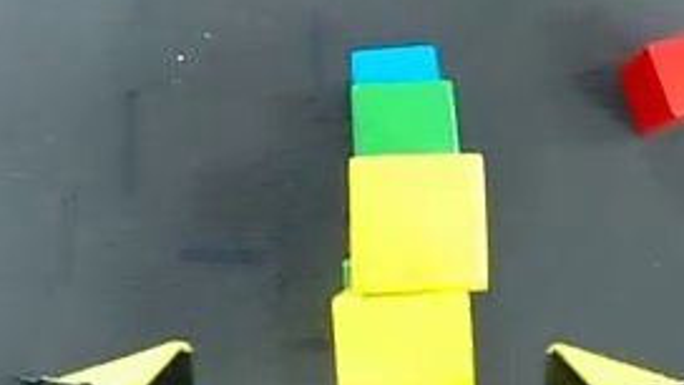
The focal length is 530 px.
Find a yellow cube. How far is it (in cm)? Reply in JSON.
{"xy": [418, 207], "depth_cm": 11.8}
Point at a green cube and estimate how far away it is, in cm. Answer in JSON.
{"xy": [401, 119], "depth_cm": 15.1}
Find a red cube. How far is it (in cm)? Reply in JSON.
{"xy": [675, 84], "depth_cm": 17.9}
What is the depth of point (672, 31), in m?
0.213
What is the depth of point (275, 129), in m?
0.214
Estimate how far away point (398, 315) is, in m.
0.118
